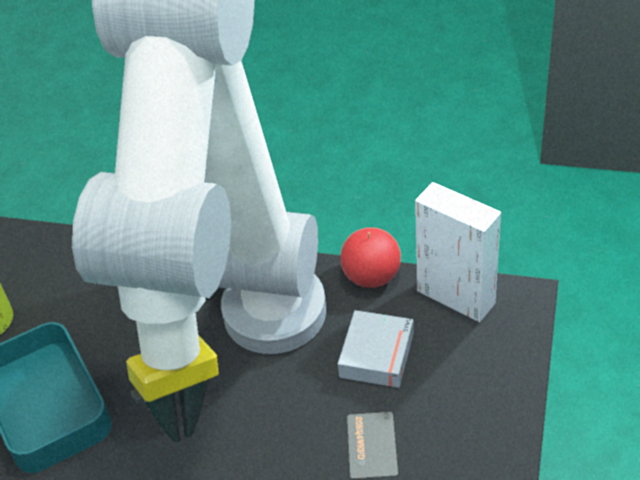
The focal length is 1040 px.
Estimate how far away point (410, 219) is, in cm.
237.9
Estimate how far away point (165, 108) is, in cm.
87.7
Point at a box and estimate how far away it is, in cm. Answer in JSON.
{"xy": [376, 348], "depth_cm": 126.8}
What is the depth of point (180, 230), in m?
0.87
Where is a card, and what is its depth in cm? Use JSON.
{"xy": [372, 445], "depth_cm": 120.6}
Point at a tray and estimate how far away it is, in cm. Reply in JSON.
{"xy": [47, 399], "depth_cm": 128.8}
